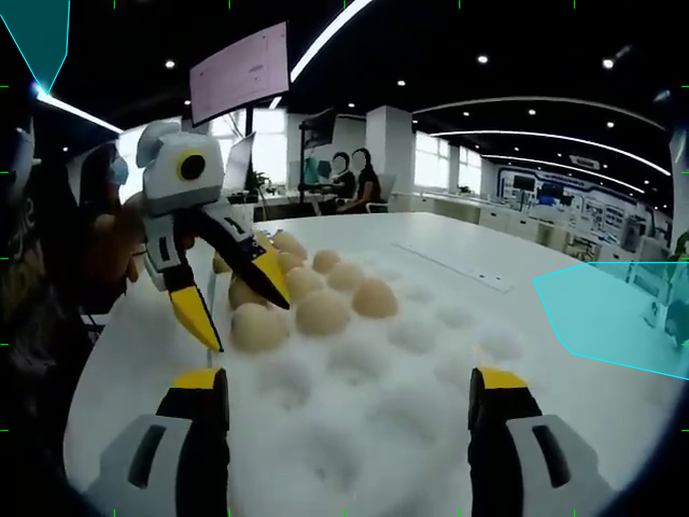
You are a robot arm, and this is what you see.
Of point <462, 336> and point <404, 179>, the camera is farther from point <404, 179>.
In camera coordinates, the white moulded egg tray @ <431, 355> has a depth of 5.7 inches.
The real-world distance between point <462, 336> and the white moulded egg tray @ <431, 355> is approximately 1.6 inches.
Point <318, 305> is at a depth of 6.9 inches.
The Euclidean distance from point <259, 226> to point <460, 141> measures 273.8 inches.
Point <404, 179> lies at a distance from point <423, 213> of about 147.1 inches.
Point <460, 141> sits 212.8 inches from the camera.
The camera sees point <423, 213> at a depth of 43.9 inches.
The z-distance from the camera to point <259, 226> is 27.8 inches.
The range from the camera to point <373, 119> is 158.5 inches.
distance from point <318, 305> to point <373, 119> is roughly 197.1 inches
